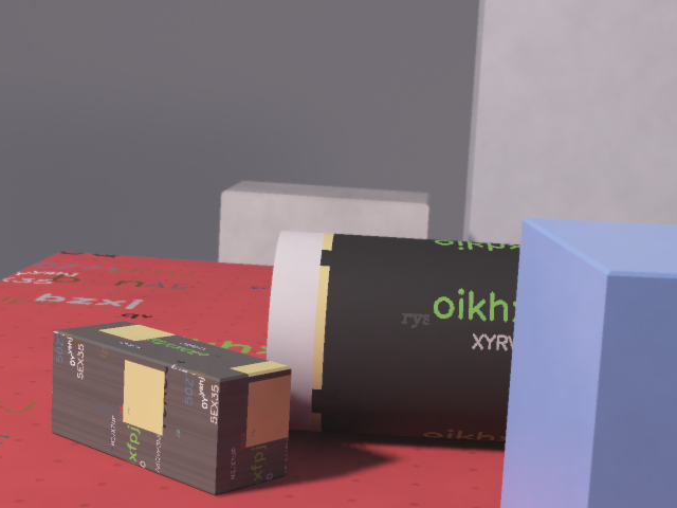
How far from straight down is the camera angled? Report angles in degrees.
approx. 82 deg

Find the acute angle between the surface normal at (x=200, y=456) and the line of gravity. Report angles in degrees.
approx. 90 deg

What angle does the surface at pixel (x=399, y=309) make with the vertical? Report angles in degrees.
approx. 27 deg

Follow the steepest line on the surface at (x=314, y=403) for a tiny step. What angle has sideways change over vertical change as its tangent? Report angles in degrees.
approx. 32 deg

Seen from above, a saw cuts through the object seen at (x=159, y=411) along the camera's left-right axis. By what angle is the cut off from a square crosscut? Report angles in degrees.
approx. 47 deg

